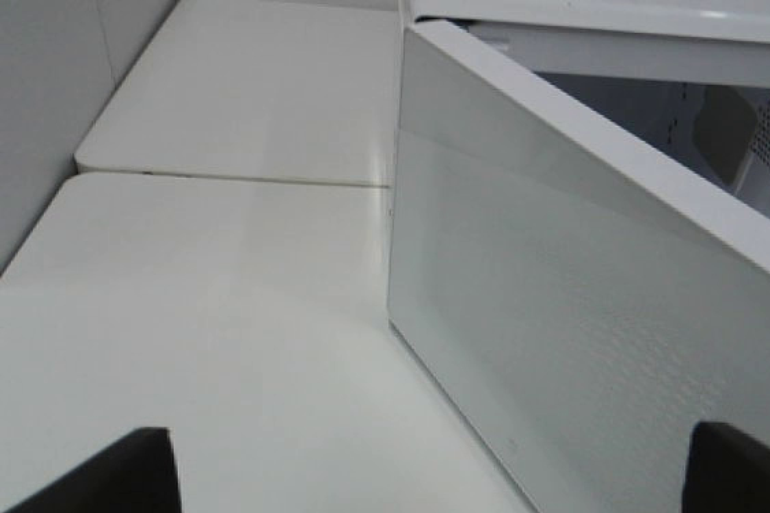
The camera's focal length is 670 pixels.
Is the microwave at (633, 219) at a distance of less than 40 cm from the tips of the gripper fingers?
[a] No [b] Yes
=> b
